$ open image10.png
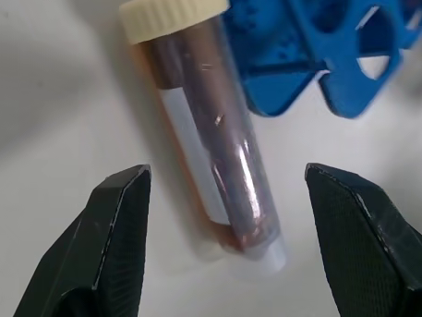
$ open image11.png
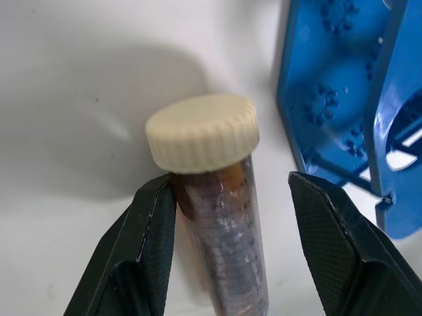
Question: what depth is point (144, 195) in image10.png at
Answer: 98 millimeters

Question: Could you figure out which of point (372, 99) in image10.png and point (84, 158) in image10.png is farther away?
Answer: point (372, 99) in image10.png

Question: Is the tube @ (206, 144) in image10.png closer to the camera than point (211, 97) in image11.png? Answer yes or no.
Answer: no

